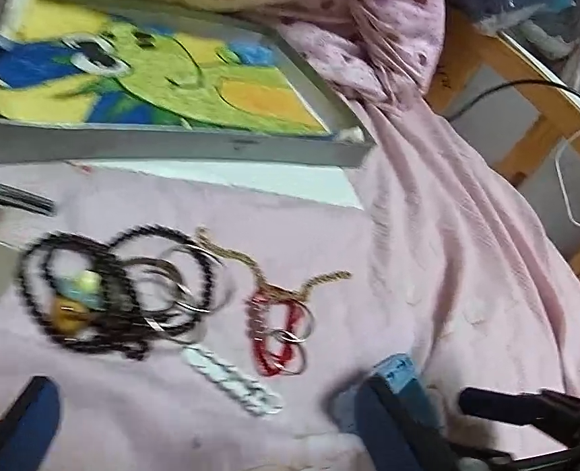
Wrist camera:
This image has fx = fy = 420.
pixel column 481, row 140 depth estimate: 62.8 centimetres
depth difference (pixel column 396, row 86 farther than pixel column 492, row 441): 30.0 centimetres
depth reading for pixel column 19, row 383: 13.5 centimetres
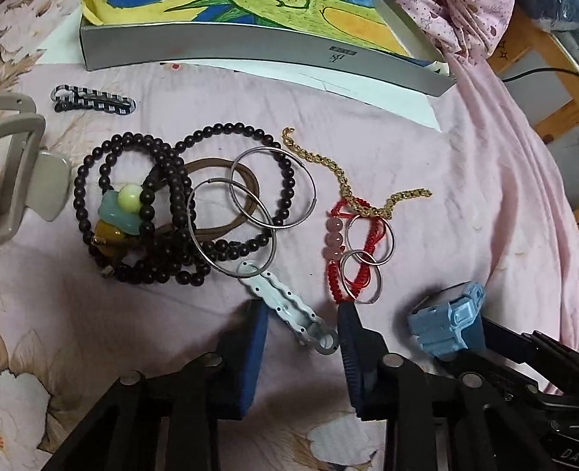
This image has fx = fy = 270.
pixel column 185, row 304 depth estimate: 10.2 centimetres
depth difference (pixel column 358, row 214 farther than pixel column 416, row 433): 10.6 centimetres
depth reading for pixel column 234, row 332: 9.6 centimetres
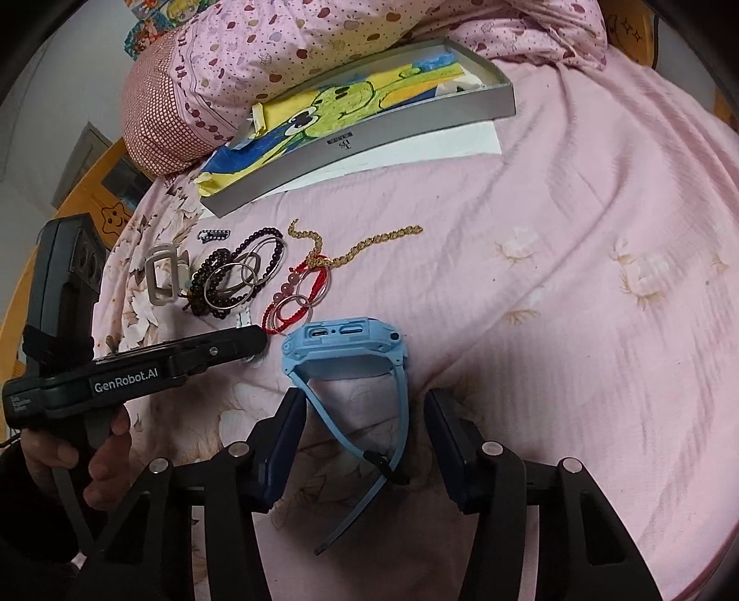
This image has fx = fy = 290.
pixel column 470, row 486 depth estimate: 6.3 centimetres
depth difference (pixel column 358, row 109 farther than pixel column 152, row 359): 17.5 centimetres
depth reading for pixel column 324, row 209: 21.4 centimetres
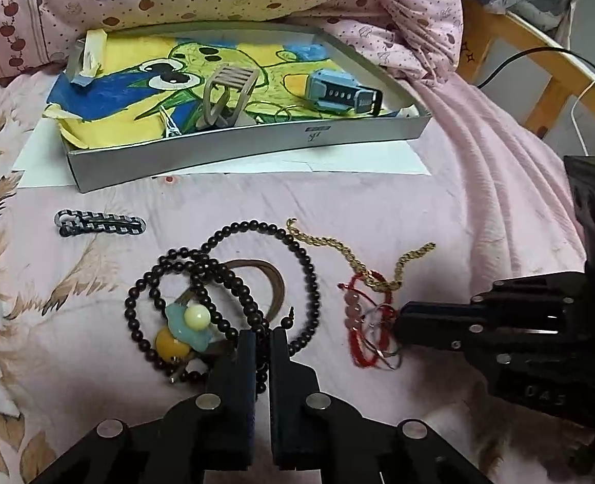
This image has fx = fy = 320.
pixel column 376, row 174 depth estimate: 26.4 centimetres
depth difference (pixel column 140, row 0 farther than pixel column 204, row 218): 5.0 centimetres
depth reading for pixel column 456, row 147: 33.4 centimetres
